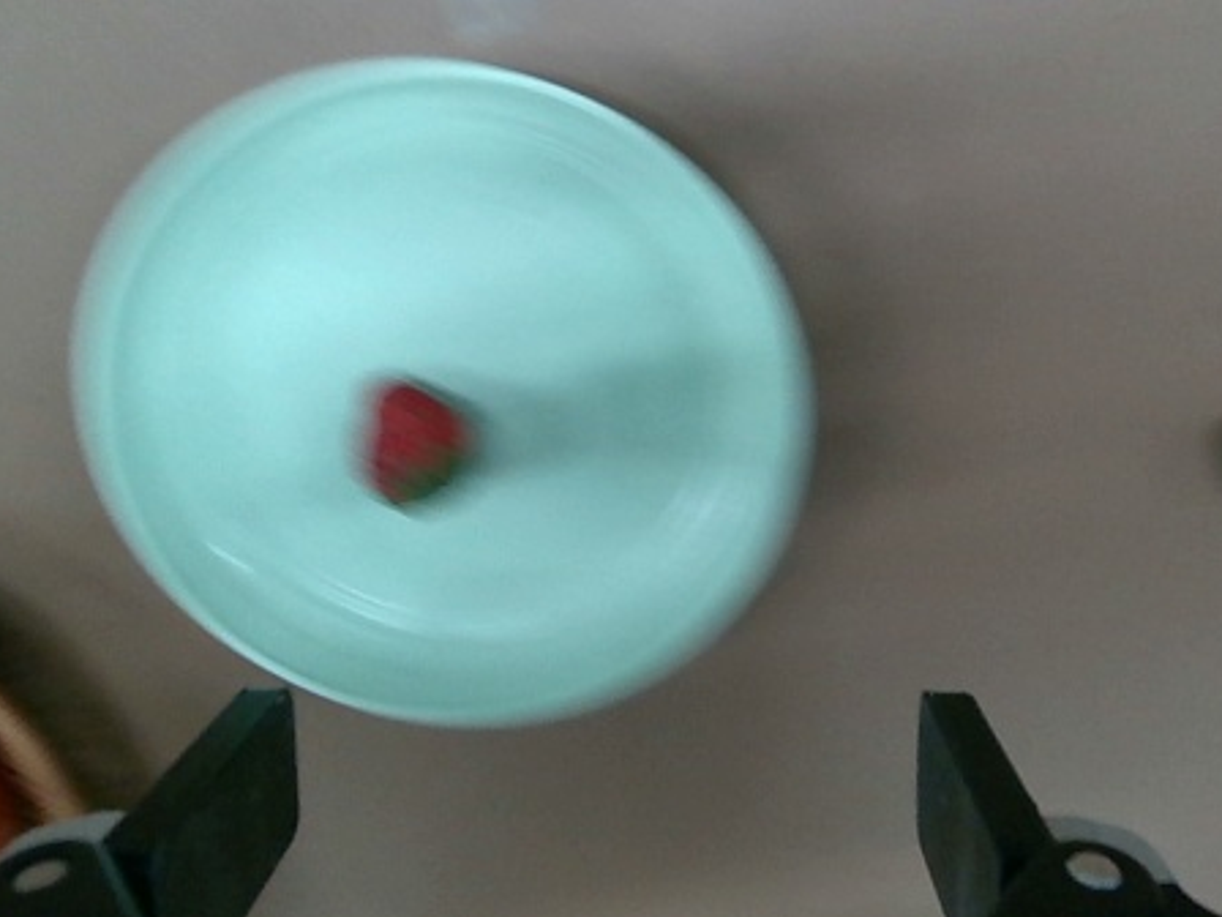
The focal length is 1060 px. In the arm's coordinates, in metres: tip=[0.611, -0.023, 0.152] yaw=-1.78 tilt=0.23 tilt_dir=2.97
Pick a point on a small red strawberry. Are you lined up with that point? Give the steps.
Small red strawberry: pixel (415, 446)
Going straight down, the gripper lands at: (635, 363)
Gap right in the image ≈ -0.062 m
Gap up in the image ≈ -0.017 m
Image right, in the arm's axes = (cos(yaw), sin(yaw)) = (cos(-1.78), sin(-1.78)) = (-0.208, -0.978)
Image up, in the arm's axes = (-sin(yaw), cos(yaw)) = (0.978, -0.208)
Move = gap right × image right + gap up × image up = -0.062 × (-0.208, -0.978) + (-0.017) × (0.978, -0.208) = (-0.004, 0.064) m
Goal = tip + move = (0.611, -0.023) + (-0.004, 0.064) = (0.607, 0.041) m
Length of the move = √((-0.004)² + 0.064²) = 0.064 m
Lined up (within 0.02 m)? 0.064 ≥ 0.02, so no
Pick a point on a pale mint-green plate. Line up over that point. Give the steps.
Pale mint-green plate: pixel (465, 227)
Going straight down, the gripper lands at: (635, 363)
Gap right in the image ≈ -0.047 m
Gap up in the image ≈ 0.041 m
Image right, in the arm's axes = (cos(yaw), sin(yaw)) = (cos(-1.78), sin(-1.78)) = (-0.208, -0.978)
Image up, in the arm's axes = (-sin(yaw), cos(yaw)) = (0.978, -0.208)
Move = gap right × image right + gap up × image up = -0.047 × (-0.208, -0.978) + 0.041 × (0.978, -0.208) = (0.050, 0.037) m
Goal = tip + move = (0.611, -0.023) + (0.050, 0.037) = (0.661, 0.014) m
Length of the move = √(0.050² + 0.037²) = 0.062 m
Already lined up (within 0.02 m)? 0.062 ≥ 0.02, so no
